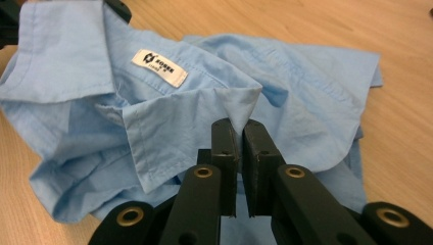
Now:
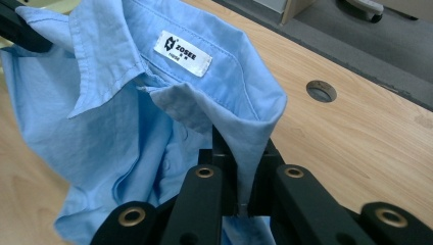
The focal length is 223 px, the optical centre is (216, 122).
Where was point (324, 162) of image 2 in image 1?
out of view
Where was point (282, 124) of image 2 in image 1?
[394, 50]
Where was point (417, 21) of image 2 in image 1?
out of view
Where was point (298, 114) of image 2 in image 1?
[420, 42]
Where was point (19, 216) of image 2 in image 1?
hidden
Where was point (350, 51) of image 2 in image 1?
out of view
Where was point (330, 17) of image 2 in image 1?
out of view
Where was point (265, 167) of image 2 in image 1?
on the gripper
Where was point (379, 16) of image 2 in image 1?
out of view
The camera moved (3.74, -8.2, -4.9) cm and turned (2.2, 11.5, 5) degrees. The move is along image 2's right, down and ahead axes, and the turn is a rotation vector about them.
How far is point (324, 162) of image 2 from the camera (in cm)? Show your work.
Same point in image 1: out of view, so can't triangulate
Estimated depth ≈ 28.6 cm
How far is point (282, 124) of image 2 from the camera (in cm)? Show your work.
Same point in image 1: (394, 50)
Lens distortion: small
With the camera's turn undone = (394, 50) rotated by (-2.2, -11.5, -5) degrees = (323, 56)
Parallax in y = 56 - 124 = -68 px
Pixels from centre = 56 - 122 = -66 px
Depth = (focal length × move down - pixels from centre × move ahead) / parallax = (223 × (-8.2) - (-66) × (-4.9)) / (-68) = (-1828.6 - 323.4) / (-68) = -2152 / (-68) = 31.6 cm
